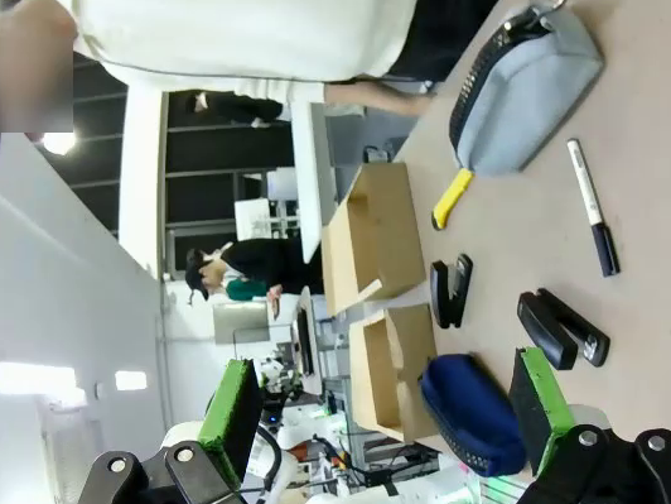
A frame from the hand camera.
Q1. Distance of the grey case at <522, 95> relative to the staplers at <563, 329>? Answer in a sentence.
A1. The vector from the staplers at <563, 329> to the grey case at <522, 95> has a length of 22.3cm.

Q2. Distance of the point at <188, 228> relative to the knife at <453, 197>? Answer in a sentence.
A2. The vector from the knife at <453, 197> to the point at <188, 228> has a length of 585.0cm.

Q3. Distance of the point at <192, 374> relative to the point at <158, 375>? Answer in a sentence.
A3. The vector from the point at <158, 375> to the point at <192, 374> has a length of 52.8cm.

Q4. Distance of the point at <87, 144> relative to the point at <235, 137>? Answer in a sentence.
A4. The vector from the point at <235, 137> to the point at <87, 144> has a length of 214.1cm.

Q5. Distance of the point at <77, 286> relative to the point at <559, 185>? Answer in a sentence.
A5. The vector from the point at <559, 185> to the point at <77, 286> has a length of 361.8cm.

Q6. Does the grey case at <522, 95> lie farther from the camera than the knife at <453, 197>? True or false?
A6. false

